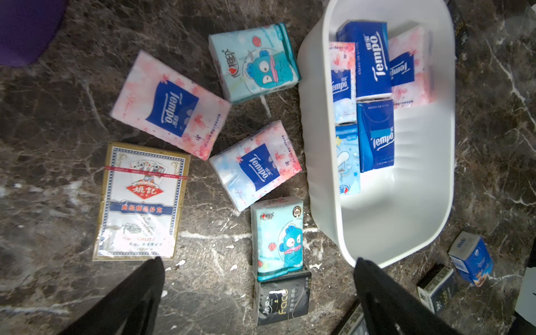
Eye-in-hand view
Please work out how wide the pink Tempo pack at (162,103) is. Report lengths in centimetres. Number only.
5

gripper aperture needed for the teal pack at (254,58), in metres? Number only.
0.07

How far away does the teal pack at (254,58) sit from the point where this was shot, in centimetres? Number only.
16

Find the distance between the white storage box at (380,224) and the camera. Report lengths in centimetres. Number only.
24

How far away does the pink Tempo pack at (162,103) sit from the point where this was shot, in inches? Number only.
6

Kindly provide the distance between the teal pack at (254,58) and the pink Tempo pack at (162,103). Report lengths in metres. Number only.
0.08

